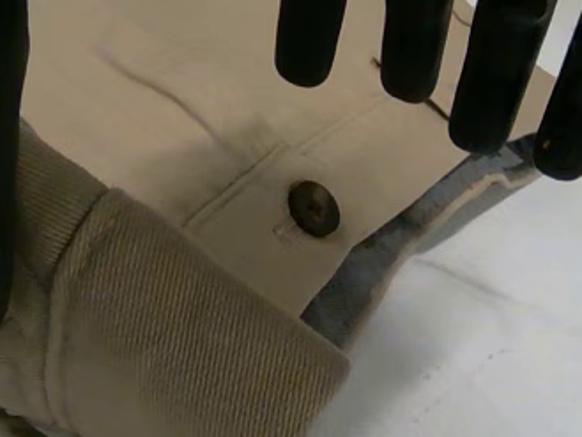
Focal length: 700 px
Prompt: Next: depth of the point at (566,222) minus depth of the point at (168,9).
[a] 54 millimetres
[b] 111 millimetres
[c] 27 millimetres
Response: a

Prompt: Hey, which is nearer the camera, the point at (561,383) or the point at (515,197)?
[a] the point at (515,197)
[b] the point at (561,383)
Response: b

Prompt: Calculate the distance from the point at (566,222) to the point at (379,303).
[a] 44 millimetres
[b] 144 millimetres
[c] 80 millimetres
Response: b

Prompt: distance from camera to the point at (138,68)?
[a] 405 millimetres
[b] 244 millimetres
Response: b

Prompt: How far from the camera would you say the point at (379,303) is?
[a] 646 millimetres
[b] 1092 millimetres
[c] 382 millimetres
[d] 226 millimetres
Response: d

